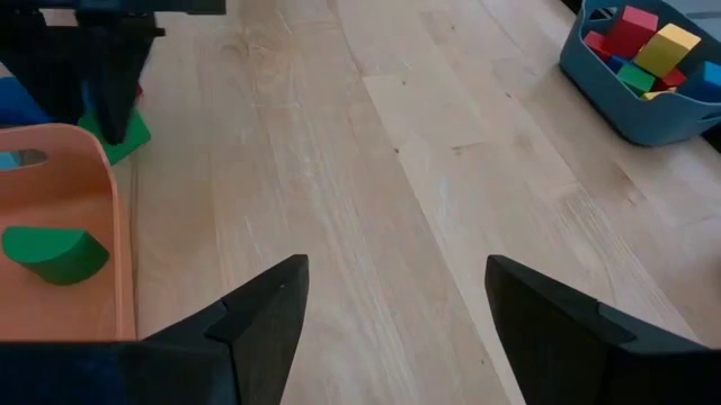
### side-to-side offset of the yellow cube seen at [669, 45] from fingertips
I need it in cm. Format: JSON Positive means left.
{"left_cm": -25.2}

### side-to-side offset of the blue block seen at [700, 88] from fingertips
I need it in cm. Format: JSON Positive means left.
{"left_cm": -26.0}

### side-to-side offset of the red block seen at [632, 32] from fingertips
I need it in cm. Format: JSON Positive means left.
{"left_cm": -22.9}

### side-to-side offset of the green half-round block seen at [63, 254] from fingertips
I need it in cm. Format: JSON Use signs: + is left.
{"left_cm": 16.6}

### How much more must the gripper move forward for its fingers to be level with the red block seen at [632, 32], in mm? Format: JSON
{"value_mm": 264}

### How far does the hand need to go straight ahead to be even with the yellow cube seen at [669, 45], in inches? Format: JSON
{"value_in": 9.7}

